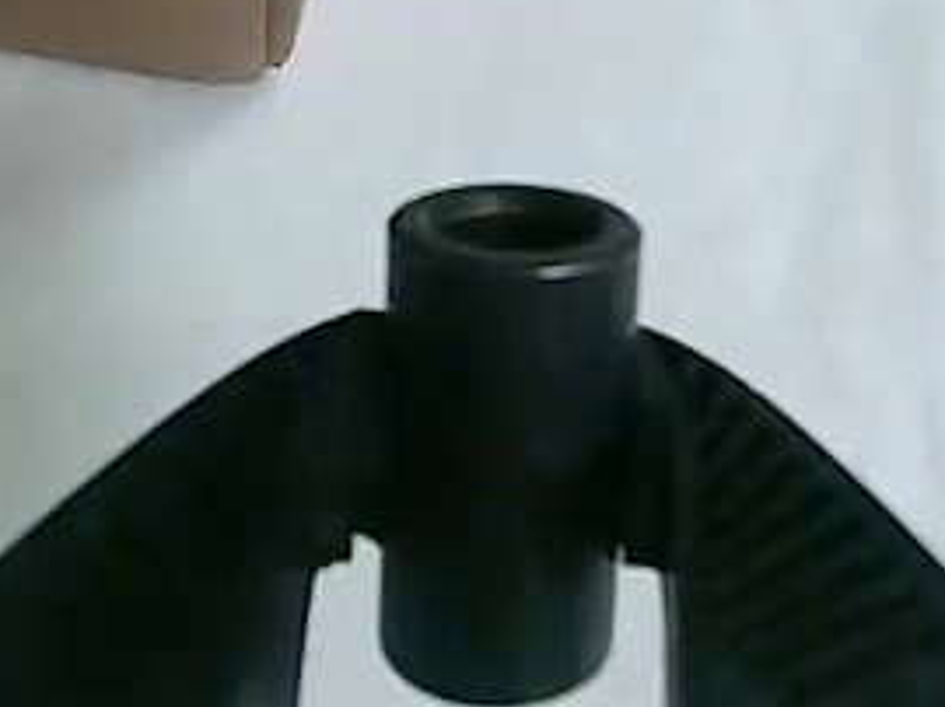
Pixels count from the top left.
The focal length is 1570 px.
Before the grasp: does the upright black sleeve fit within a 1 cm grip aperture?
no
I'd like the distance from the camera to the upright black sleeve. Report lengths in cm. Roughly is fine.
approx. 13 cm
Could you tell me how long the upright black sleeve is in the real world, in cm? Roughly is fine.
approx. 4 cm
